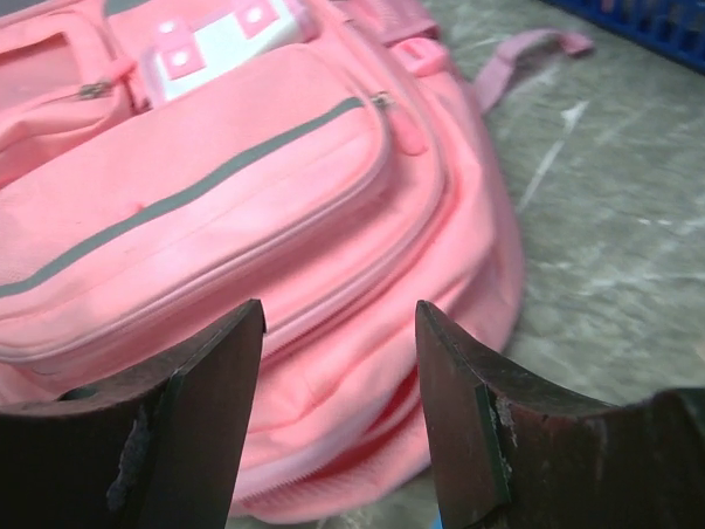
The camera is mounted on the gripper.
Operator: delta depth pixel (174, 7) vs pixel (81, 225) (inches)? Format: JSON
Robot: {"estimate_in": 4.2}
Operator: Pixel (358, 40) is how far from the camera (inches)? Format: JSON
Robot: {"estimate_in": 11.2}
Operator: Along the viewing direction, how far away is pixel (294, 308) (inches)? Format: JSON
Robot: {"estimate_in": 7.9}
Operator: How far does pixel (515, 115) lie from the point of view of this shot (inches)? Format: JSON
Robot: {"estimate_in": 12.9}
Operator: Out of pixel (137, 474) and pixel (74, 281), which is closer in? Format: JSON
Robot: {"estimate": "pixel (137, 474)"}
